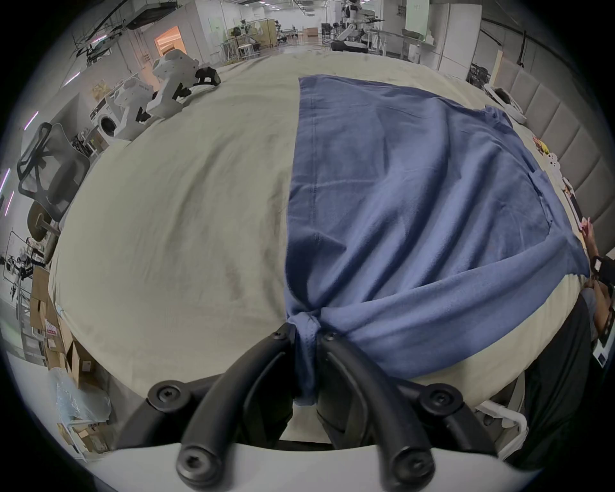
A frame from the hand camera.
I want the one farther from the camera, the spot at (207,209) or the spot at (325,263).
=> The spot at (207,209) sits farther back.
The spot at (332,323) vs the spot at (172,217): is the first one farther from the camera?
=> no
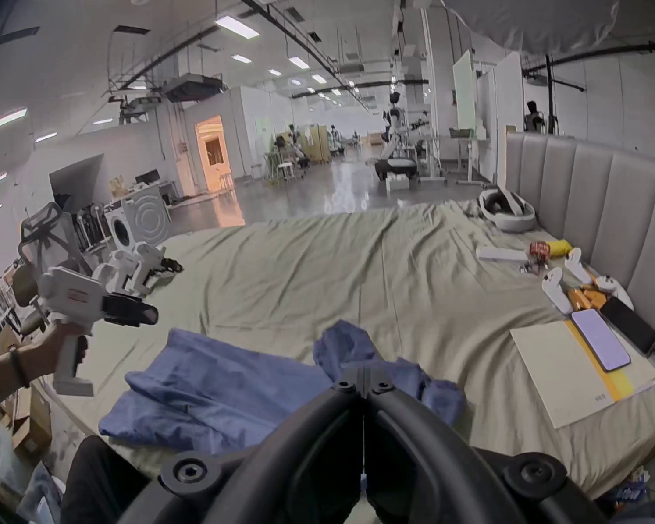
I want the one farther from the camera, the spot at (532,239) or the spot at (260,212).
=> The spot at (260,212) sits farther back.
The spot at (162,322) vs the spot at (297,101): is the first one farther from the camera?
=> no
